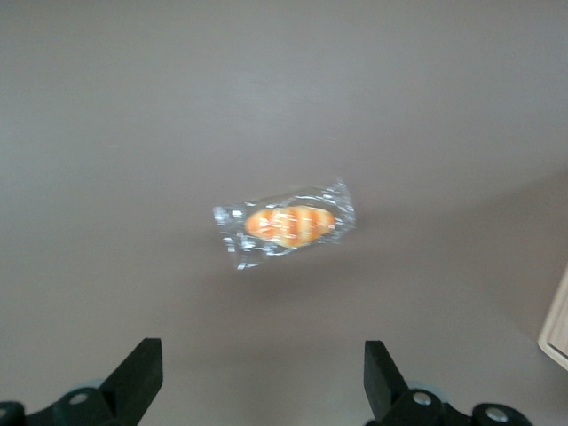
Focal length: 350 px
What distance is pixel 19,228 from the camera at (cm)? Its depth is about 53.6 centimetres.
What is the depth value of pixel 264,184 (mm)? Maybe 524 millimetres.
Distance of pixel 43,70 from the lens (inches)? The camera is 19.2 inches from pixel 43,70.
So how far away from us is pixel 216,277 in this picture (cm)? Somewhere near 55.3 centimetres.
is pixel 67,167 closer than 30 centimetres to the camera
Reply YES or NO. NO
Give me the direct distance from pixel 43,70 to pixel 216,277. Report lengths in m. Just about 0.390 metres.
